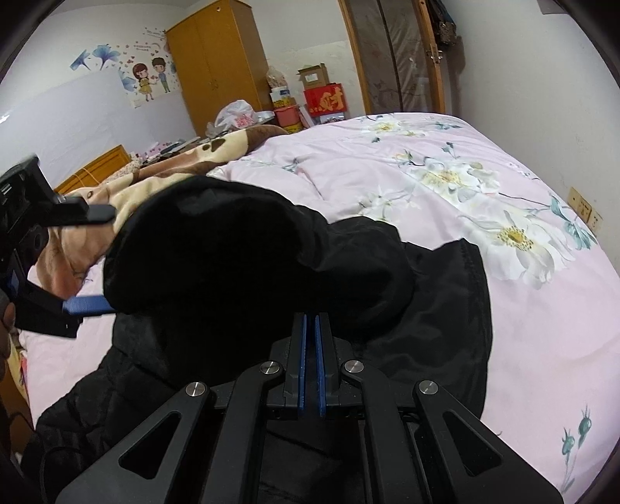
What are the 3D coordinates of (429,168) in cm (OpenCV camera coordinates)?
(24.6, -18.5, 41.2)

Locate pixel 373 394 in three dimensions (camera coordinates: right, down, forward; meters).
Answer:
(0.020, 0.042, 0.063)

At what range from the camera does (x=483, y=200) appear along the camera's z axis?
11.09 inches

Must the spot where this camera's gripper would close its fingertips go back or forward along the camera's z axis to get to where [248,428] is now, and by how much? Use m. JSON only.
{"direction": "back", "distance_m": 0.079}

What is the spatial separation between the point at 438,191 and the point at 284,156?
0.557 metres

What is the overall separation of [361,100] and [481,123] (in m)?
1.276

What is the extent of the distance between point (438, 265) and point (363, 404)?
14.9 cm

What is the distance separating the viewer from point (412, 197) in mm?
361

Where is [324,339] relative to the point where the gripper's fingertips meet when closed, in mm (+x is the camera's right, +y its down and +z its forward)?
(6, -3, -32)

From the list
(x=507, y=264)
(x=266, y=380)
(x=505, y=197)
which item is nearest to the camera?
(x=266, y=380)

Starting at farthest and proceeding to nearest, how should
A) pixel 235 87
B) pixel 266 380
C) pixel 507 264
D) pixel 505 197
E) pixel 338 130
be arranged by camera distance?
1. pixel 235 87
2. pixel 338 130
3. pixel 505 197
4. pixel 507 264
5. pixel 266 380

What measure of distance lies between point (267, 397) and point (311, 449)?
11.6 cm

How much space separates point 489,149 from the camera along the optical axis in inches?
15.24

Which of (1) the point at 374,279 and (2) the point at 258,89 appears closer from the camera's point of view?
(1) the point at 374,279

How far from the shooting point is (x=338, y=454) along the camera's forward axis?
0.125 meters

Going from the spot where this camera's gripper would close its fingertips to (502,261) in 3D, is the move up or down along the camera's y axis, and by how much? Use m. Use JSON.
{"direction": "up", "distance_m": 0.035}

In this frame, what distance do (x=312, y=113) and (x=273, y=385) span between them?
2581 millimetres

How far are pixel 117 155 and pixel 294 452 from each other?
192.1 cm

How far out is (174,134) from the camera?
177.7cm

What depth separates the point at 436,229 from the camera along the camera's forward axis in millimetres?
291

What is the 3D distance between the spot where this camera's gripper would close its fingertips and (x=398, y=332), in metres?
0.071

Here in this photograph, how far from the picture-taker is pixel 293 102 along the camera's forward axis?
208.6 centimetres

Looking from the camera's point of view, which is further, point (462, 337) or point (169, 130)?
point (169, 130)

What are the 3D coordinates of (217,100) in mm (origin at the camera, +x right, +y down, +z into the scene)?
(-874, -1551, 1808)

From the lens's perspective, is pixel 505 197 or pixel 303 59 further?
pixel 303 59

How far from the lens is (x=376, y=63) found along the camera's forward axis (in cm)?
187.2

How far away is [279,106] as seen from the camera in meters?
2.037
